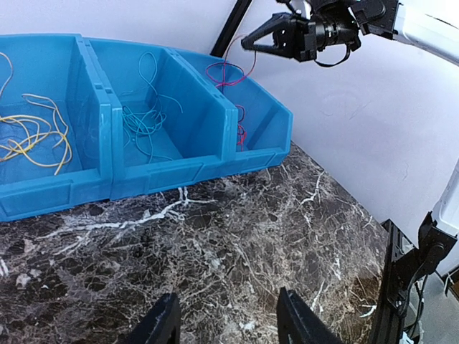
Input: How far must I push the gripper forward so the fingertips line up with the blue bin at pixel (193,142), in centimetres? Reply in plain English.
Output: Counting only the direction the gripper points, the blue bin at pixel (193,142) is ahead of the jaw tips by 26.8 cm.
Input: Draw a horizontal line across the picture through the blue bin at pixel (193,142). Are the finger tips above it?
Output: No.
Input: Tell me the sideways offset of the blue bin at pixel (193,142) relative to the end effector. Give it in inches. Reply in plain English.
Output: With respect to the gripper tips, the lateral displacement of the blue bin at pixel (193,142) is 1.8 in left.
